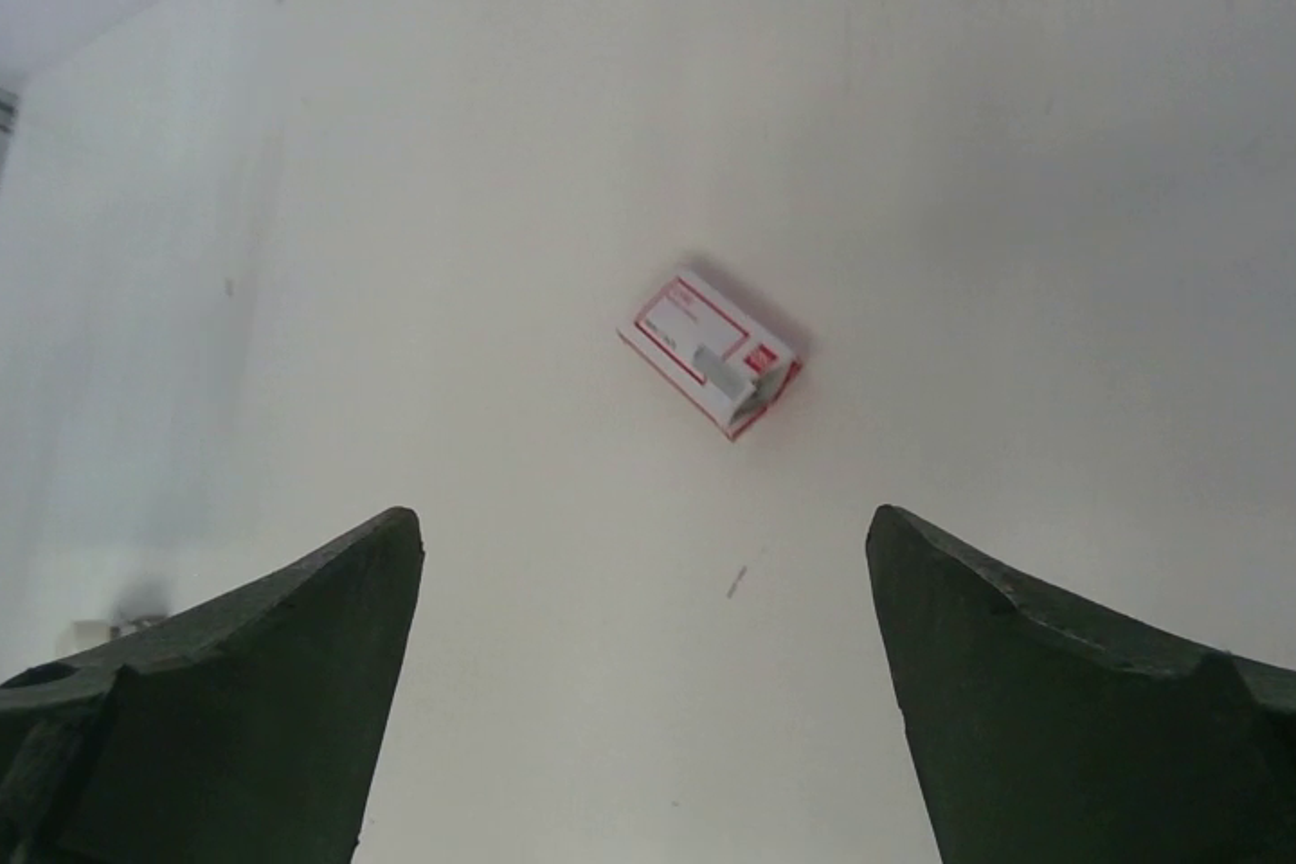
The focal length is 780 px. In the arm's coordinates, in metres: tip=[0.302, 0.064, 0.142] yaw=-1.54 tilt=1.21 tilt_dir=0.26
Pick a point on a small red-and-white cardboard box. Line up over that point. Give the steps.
Small red-and-white cardboard box: at (717, 355)
Where the gripper would land: (845, 569)
Gap right in the picture ≈ -0.042 m
Gap up in the picture ≈ 0.082 m
Picture right, in the arm's axes = (cos(yaw), sin(yaw)) = (cos(-1.54), sin(-1.54)) = (0.031, -1.000)
Picture up, in the arm's axes = (-sin(yaw), cos(yaw)) = (1.000, 0.031)
Move = gap right × picture right + gap up × picture up = -0.042 × (0.031, -1.000) + 0.082 × (1.000, 0.031) = (0.081, 0.045) m
Goal = tip + move = (0.302, 0.064) + (0.081, 0.045) = (0.383, 0.109) m
Distance to move = √(0.081² + 0.045²) = 0.093 m
Lined up already (within 0.02 m)? 0.093 ≥ 0.02, so no
